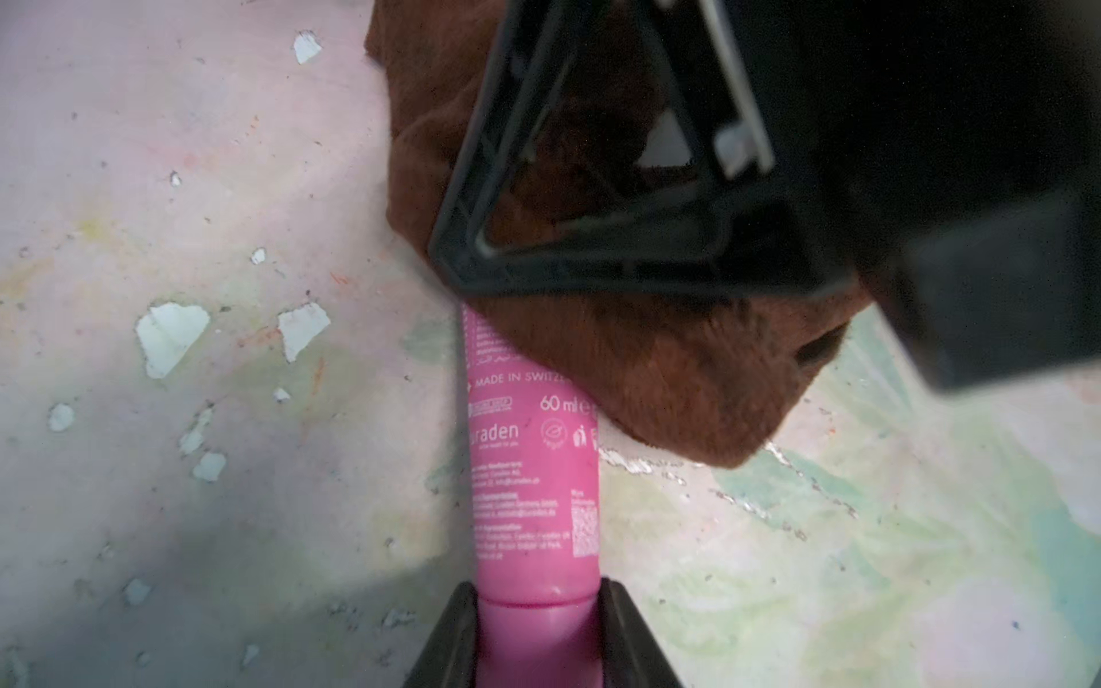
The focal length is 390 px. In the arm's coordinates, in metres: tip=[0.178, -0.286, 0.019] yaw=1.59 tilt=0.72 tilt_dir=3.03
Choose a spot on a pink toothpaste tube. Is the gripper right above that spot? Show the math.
Pink toothpaste tube: pixel (534, 477)
Where the gripper would land: (539, 584)
Error right in the image ≈ -0.004 m
Error up in the image ≈ 0.025 m
Image right, in the arm's axes = (cos(yaw), sin(yaw)) = (cos(1.59), sin(1.59)) = (-0.019, 1.000)
Image up, in the arm's axes = (-sin(yaw), cos(yaw)) = (-1.000, -0.019)
Move = error right * image right + error up * image up = -0.004 * (-0.019, 1.000) + 0.025 * (-1.000, -0.019) = (-0.025, -0.004) m
Target = tip + move = (0.178, -0.286) + (-0.025, -0.004) = (0.153, -0.290) m
Distance to move = sqrt((-0.025)^2 + (-0.004)^2) = 0.025 m
Lined up (within 0.02 m)? 0.025 >= 0.02, so no
